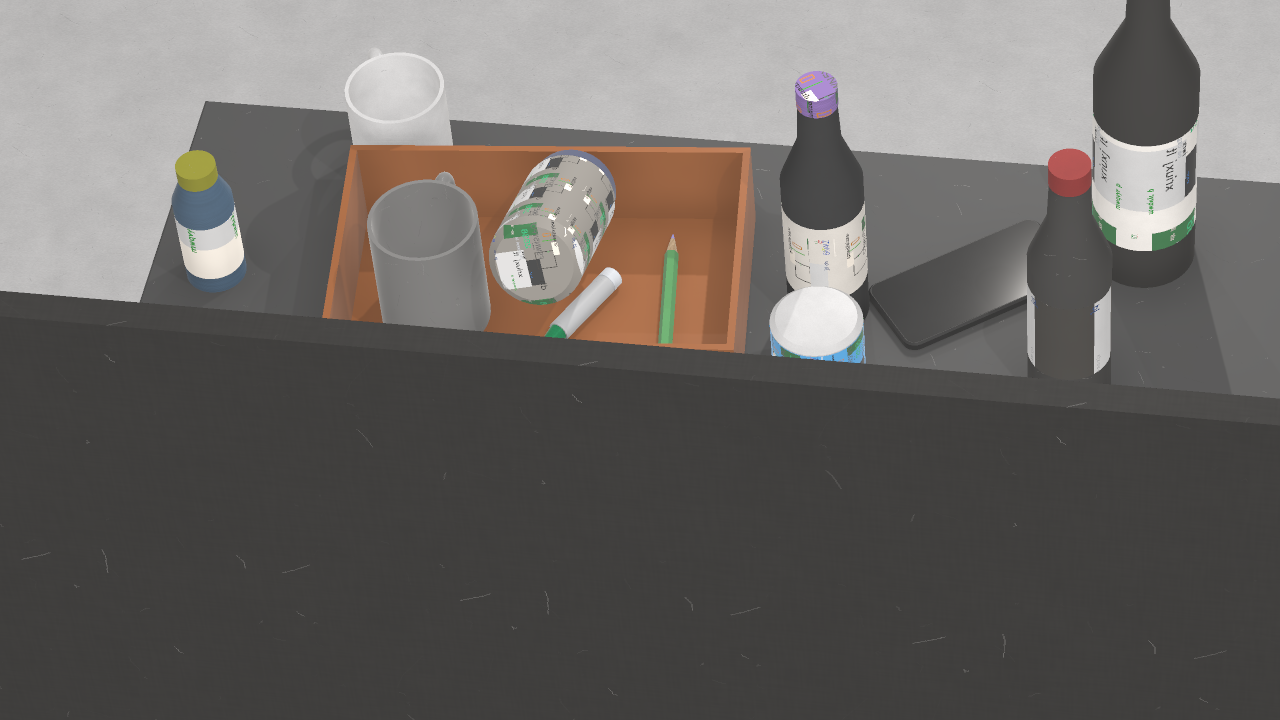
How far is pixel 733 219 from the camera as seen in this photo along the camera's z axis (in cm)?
342.0

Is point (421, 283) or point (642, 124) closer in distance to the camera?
point (421, 283)

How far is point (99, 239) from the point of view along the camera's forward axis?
14.742 ft

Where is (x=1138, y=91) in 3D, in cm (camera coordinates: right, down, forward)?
(35.2, -18.9, 320.6)

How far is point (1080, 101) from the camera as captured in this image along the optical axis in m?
4.525

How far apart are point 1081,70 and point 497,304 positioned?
1.320 m

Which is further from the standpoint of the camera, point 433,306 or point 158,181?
point 158,181

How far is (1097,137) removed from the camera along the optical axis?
326.6 cm

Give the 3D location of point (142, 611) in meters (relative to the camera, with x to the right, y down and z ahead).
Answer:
(-0.317, 0.160, 2.898)

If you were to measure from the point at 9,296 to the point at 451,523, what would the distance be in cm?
30.2

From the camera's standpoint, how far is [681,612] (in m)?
2.802

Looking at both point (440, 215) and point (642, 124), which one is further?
point (642, 124)

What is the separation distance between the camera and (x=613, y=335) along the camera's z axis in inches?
131.94

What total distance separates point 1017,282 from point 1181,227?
128 mm

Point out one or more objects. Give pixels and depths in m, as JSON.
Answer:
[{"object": "mug", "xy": [429, 256], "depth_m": 3.385}]

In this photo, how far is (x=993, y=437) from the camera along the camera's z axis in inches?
103.37

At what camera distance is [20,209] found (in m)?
4.528

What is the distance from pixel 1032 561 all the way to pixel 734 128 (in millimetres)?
1867
